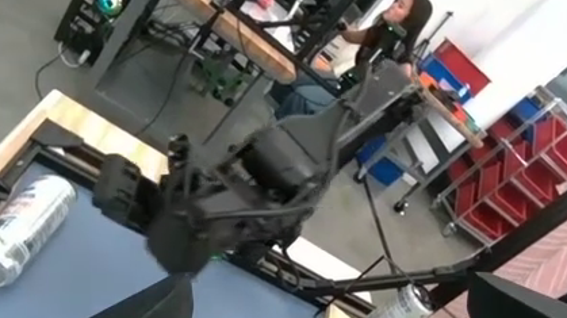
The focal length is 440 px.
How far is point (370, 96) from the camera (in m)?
0.521
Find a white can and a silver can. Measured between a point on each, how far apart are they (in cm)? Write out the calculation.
White can: pixel (397, 315), depth ~ 67.3 cm
Silver can: pixel (8, 241), depth ~ 46.3 cm
Offset across the image ~ 48.1 cm
Depth offset = 67.3 - 46.3 = 21.0 cm
Total distance = sqrt(offset across the image**2 + depth offset**2) = sqrt(48.1**2 + 21.0**2) = 52.5 cm
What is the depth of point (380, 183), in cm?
358.6
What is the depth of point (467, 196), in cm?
373.1
